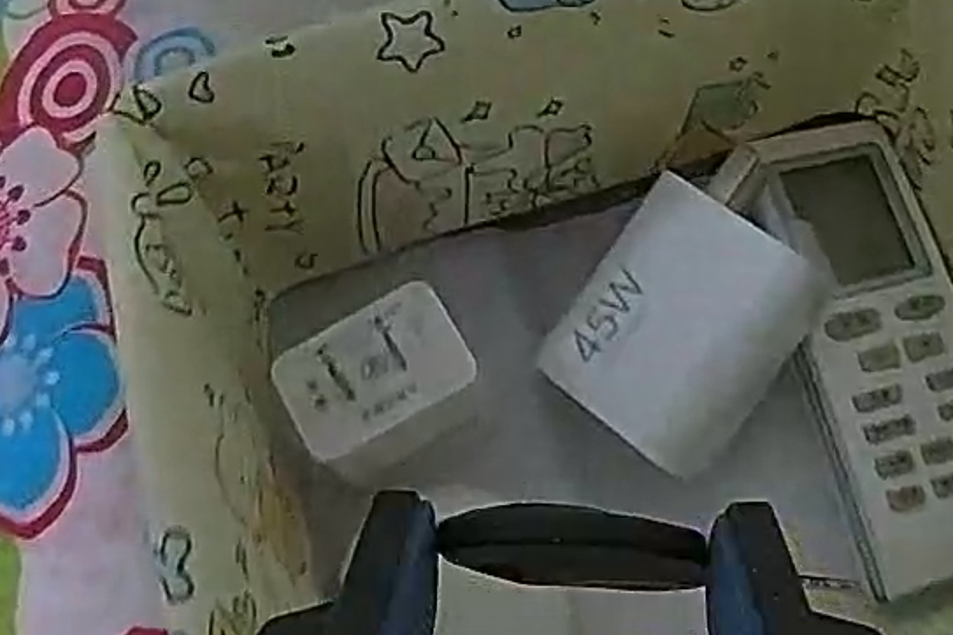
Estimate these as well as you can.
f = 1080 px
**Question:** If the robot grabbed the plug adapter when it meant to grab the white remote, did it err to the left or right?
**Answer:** left

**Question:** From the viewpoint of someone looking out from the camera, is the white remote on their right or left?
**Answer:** right

